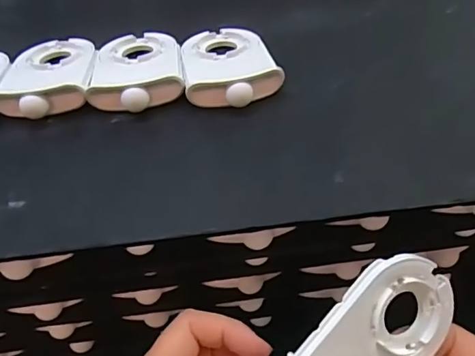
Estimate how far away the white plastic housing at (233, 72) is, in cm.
30.7
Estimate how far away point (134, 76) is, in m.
0.304
